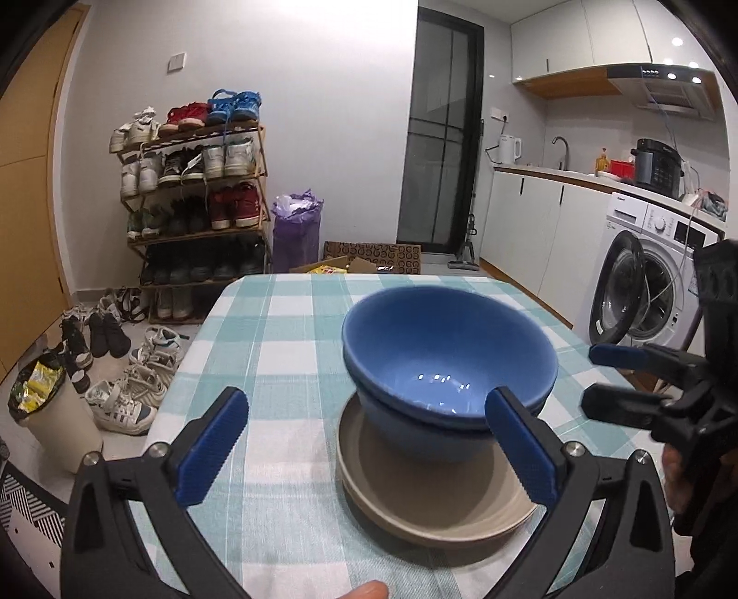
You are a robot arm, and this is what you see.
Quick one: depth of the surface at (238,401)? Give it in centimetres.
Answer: 10
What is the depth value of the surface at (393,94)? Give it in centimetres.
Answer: 107
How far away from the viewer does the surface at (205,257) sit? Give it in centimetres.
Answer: 113
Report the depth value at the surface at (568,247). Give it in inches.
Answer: 50
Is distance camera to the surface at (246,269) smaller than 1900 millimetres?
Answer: Yes.
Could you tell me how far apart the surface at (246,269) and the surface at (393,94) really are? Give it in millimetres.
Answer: 1064
